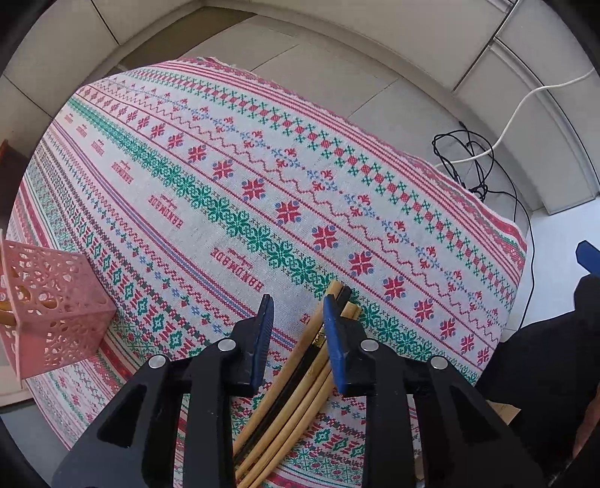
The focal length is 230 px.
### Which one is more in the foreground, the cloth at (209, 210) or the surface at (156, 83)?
That's the cloth at (209, 210).

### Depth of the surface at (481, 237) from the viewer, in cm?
About 14.4 centimetres from the camera.

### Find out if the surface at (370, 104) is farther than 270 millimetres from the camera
yes

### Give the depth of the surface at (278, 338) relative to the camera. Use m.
I'd estimate 0.137 metres.

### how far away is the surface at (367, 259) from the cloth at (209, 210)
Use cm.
Looks like 11.0 centimetres.

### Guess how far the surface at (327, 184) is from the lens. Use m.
I'd estimate 0.151 metres.

